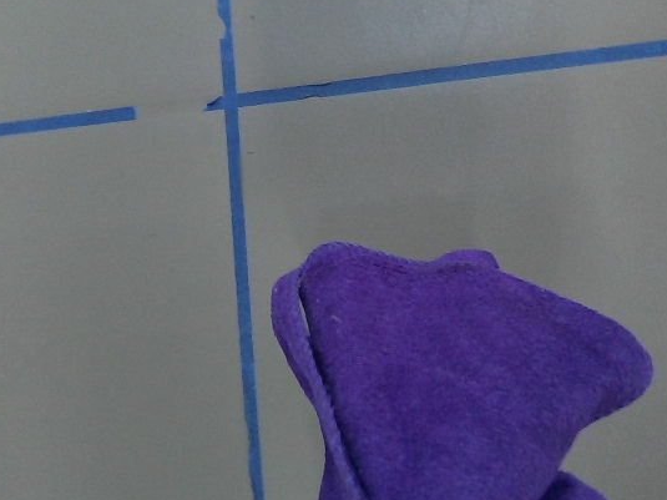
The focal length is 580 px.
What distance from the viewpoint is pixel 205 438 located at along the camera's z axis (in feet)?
1.355

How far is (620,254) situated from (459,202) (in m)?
0.107

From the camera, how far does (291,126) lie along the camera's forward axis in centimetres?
40.3

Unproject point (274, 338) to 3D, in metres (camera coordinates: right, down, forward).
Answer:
(-0.041, 0.062, 0.404)

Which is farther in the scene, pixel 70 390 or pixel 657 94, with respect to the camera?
pixel 70 390

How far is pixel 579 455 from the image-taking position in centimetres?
37.0

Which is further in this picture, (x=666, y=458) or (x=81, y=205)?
(x=81, y=205)

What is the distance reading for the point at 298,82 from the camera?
40.3 cm

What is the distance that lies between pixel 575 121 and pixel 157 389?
342 millimetres

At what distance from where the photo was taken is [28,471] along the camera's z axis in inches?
17.21

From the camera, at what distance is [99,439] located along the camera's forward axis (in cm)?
42.7

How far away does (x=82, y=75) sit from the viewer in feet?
1.413

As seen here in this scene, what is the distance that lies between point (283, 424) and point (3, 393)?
218mm

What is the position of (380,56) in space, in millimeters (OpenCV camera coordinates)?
(32, -132, 393)

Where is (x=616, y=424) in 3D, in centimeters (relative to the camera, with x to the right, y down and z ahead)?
(18.1, 11.2, 36.6)

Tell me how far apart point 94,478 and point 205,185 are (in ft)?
0.753

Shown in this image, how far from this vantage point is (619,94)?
0.366 metres

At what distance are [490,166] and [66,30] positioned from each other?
32.7cm

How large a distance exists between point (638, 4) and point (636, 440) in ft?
0.919

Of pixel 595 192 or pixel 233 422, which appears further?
pixel 233 422

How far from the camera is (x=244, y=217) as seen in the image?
0.409 metres
